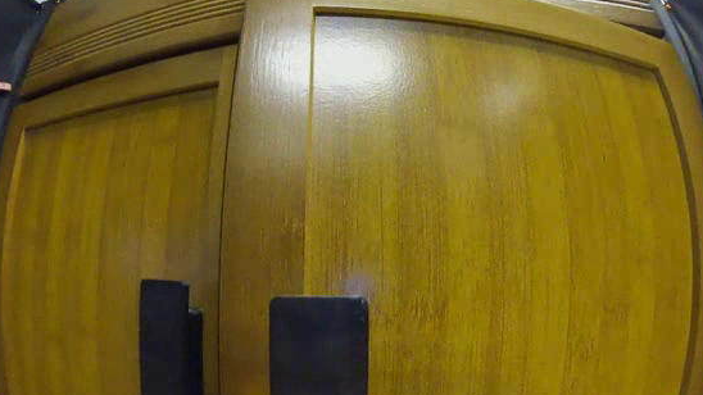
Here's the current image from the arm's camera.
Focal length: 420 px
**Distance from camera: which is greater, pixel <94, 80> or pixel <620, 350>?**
Of pixel <94, 80> and pixel <620, 350>, the camera is farther from pixel <94, 80>.

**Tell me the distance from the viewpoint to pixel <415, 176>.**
From where the picture was taken, pixel <415, 176> is about 17.3 centimeters away.

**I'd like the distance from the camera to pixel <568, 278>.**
Pixel <568, 278> is at a depth of 16.1 centimeters.

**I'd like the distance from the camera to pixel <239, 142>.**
The estimated depth of pixel <239, 142> from the camera is 17.3 centimeters.

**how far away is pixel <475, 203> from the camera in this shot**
From the lens, pixel <475, 203> is about 17.0 centimeters away.

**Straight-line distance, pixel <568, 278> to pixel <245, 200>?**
The distance separating pixel <568, 278> and pixel <245, 200> is roughly 14.6 centimeters.

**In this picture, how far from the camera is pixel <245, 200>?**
Pixel <245, 200> has a depth from the camera of 16.7 centimeters.

